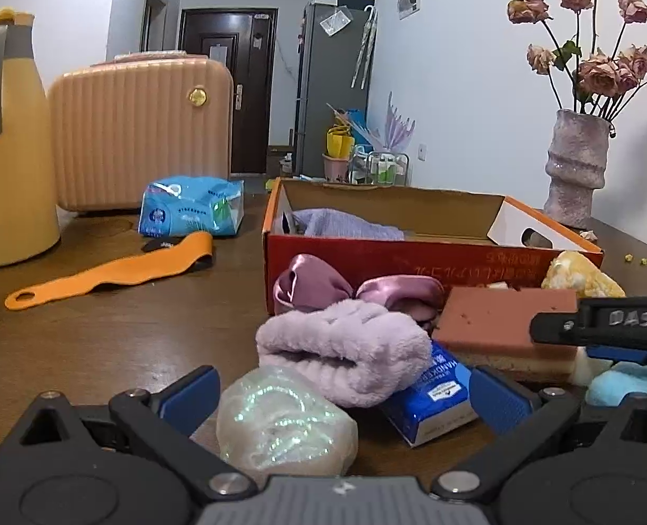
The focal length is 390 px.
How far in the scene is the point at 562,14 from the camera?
0.861 meters

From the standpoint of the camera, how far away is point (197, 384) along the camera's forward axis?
0.120 metres

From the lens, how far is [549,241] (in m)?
0.412

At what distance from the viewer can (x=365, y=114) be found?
9.917 ft

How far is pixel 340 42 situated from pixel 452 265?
303.4cm

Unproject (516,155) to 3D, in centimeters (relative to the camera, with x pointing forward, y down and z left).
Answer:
(121.3, -37.6, -66.4)

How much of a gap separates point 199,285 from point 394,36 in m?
2.600

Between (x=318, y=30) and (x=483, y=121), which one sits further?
(x=318, y=30)

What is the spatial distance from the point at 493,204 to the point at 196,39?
4.736 m

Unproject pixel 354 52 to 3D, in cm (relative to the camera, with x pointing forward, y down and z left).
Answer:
(282.8, -169.0, -22.6)

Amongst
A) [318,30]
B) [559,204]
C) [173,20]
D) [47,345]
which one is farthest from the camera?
[173,20]

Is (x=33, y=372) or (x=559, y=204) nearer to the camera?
(x=33, y=372)

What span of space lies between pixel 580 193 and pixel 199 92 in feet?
2.370

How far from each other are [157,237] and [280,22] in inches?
182.96

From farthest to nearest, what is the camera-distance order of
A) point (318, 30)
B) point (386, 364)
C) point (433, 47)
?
point (318, 30)
point (433, 47)
point (386, 364)

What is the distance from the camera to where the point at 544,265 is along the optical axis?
31.8 cm

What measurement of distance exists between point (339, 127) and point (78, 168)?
250.2 cm

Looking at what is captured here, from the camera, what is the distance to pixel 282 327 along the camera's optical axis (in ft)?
0.718

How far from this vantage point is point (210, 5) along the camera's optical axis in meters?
3.873

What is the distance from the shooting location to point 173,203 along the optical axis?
46.8 cm

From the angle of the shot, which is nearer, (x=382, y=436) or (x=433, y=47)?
(x=382, y=436)

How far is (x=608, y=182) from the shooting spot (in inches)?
31.05

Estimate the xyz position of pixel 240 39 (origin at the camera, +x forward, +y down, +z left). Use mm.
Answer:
(4128, -2687, 1037)
